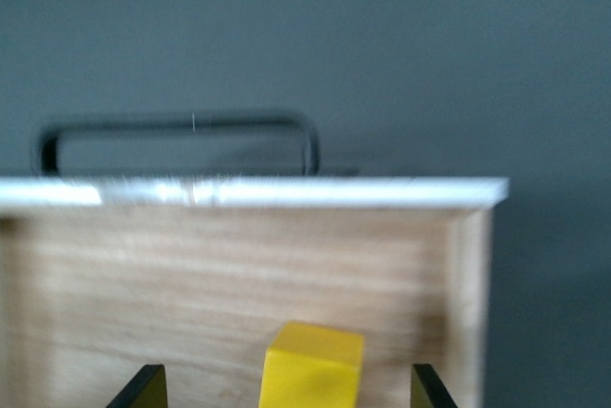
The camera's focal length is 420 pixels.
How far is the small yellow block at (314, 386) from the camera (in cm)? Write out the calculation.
Physical size ≈ 5.1 cm
Edge pixels: (263, 378), (356, 394)
Size in pixels = √((356 − 263)² + (394 − 378)²) = 94 px
Distance = focal length × physical size ÷ size in pixels = 420 × 5.1 ÷ 94 = 22.8 cm
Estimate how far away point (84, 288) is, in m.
0.311
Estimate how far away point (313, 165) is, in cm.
35.3
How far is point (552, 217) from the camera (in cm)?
33.5
